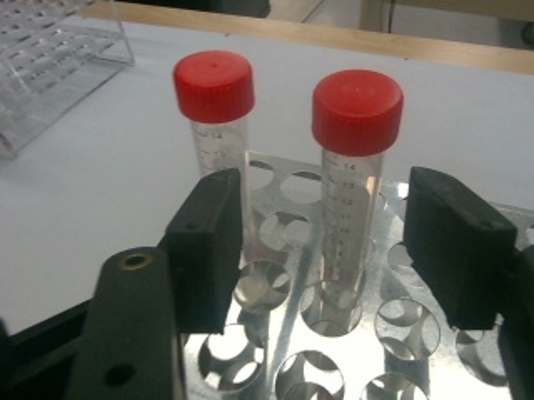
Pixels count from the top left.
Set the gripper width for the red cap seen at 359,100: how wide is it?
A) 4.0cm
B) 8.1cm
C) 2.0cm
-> C
